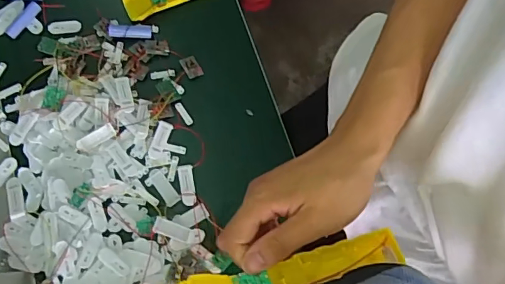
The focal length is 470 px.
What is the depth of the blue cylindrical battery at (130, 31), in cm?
72.2
